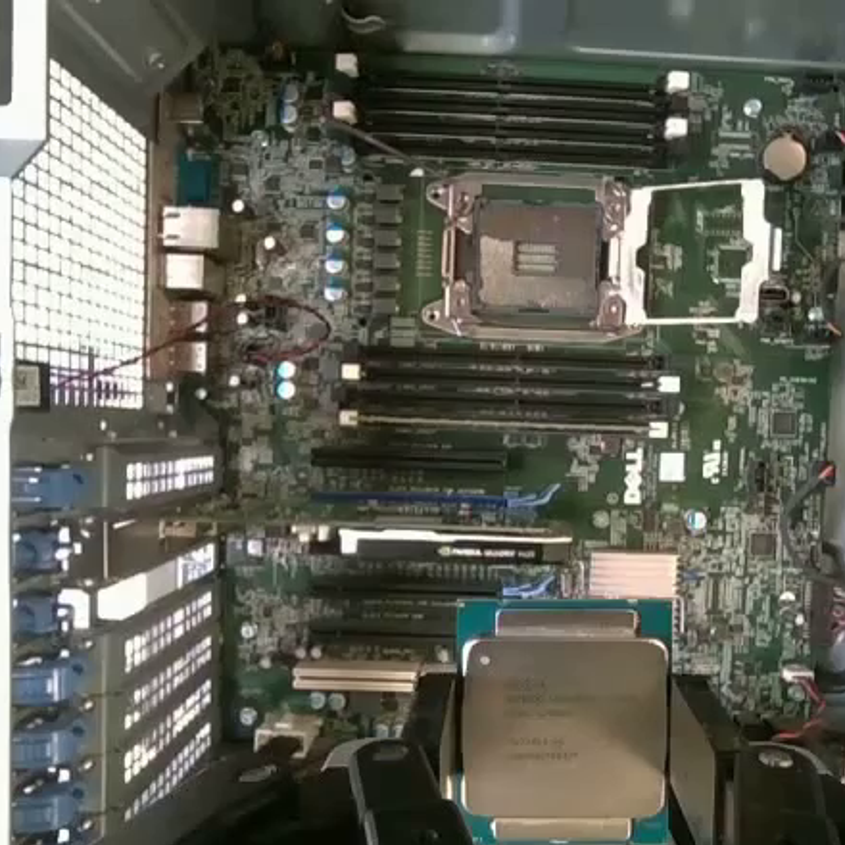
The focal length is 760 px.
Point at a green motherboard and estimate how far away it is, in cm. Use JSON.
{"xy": [527, 350], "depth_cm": 35.2}
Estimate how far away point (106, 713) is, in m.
0.251
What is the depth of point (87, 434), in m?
0.266
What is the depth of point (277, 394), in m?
0.348
